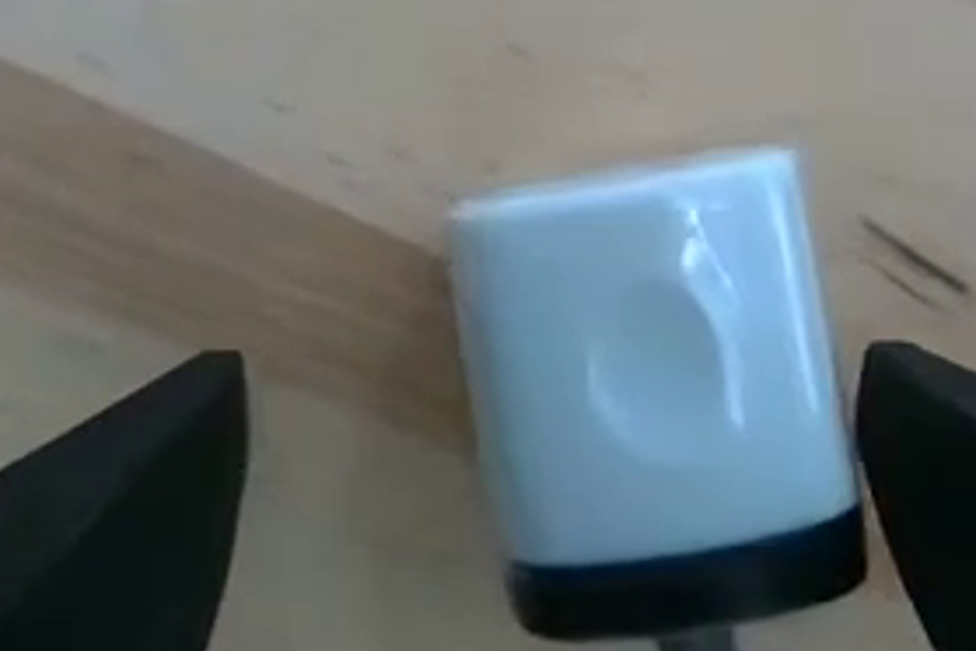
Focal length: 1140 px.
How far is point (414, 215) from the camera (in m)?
0.11
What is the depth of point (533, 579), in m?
0.09
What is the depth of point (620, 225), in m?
0.09
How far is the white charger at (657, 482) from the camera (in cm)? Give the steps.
True span ≈ 2.9 cm
Opposite edges: (497, 511), (849, 448)
Span in pixels = √((849 − 497)² + (511 − 448)²) = 358 px
Distance = focal length × true span / span in pixels = 1140 × 2.9 / 358 = 9.2 cm
